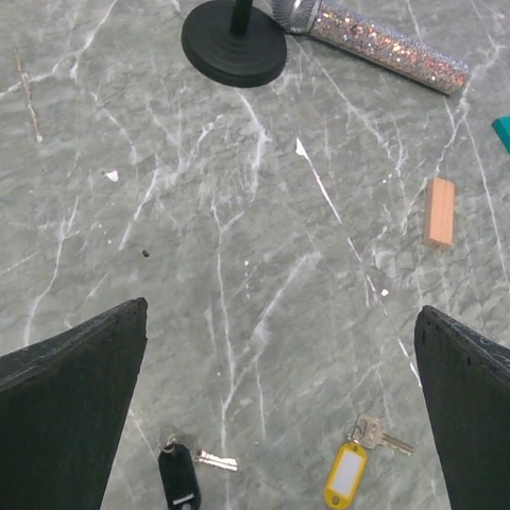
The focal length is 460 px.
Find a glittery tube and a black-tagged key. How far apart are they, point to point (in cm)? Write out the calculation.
Glittery tube: at (363, 37), depth: about 50.2 cm
Black-tagged key: at (175, 462), depth: about 31.6 cm
Offset across the image: about 41.4 cm
Depth offset = 50.2 - 31.6 = 18.6 cm
Total distance = sqrt(offset across the image^2 + depth offset^2) = sqrt(41.4^2 + 18.6^2) = 45.4 cm
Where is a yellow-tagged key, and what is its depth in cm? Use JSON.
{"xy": [344, 477], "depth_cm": 34.1}
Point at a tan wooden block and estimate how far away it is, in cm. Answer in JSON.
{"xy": [439, 206], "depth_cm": 45.8}
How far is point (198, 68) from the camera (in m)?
0.458
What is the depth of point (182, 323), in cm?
35.8
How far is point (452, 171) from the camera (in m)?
0.501
